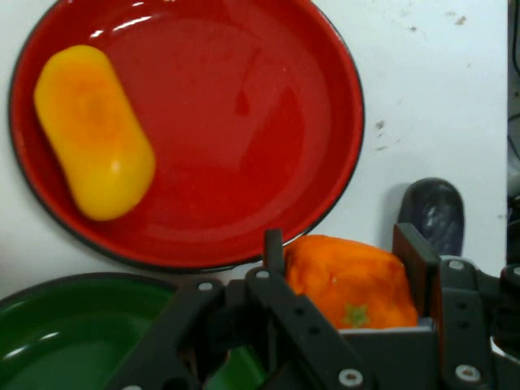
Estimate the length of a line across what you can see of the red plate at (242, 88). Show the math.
True size ≈ 22.1 cm
Edges: (11, 135), (361, 135)
Size in pixels = 361 - 11 = 350 px
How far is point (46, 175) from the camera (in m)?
0.297
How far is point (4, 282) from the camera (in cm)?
30.9
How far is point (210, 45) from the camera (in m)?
0.380
